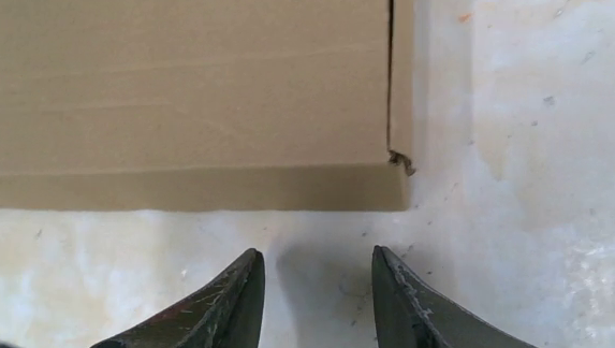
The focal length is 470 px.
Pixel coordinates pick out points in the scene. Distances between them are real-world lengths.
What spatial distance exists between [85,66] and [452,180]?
0.401 feet

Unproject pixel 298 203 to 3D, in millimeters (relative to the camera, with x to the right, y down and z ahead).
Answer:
(-3, 10, 154)

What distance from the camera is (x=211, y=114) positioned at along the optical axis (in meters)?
0.137

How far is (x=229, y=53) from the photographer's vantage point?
139mm

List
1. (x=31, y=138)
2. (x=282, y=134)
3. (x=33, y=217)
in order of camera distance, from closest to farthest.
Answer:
(x=282, y=134)
(x=31, y=138)
(x=33, y=217)

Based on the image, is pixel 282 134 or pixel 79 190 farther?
pixel 79 190

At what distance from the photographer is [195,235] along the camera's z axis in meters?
0.169

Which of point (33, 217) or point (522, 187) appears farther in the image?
point (33, 217)

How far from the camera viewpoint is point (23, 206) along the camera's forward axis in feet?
0.610

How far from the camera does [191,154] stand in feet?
0.449

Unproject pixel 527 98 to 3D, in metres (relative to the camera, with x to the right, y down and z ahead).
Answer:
(0.070, -0.024, 0.145)

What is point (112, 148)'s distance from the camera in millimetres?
144

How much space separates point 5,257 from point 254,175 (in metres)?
0.123

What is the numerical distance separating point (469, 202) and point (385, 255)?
3.3cm

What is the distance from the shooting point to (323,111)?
12.8 cm

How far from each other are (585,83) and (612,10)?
0.083ft

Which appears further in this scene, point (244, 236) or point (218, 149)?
point (244, 236)

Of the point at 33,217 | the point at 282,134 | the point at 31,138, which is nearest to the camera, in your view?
the point at 282,134

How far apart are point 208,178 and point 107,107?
3.9 centimetres

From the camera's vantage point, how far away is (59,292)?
0.180 m

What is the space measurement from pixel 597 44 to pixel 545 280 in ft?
0.249

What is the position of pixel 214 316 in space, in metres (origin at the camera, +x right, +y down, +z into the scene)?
(-0.018, 0.028, 0.091)

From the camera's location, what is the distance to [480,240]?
142 mm
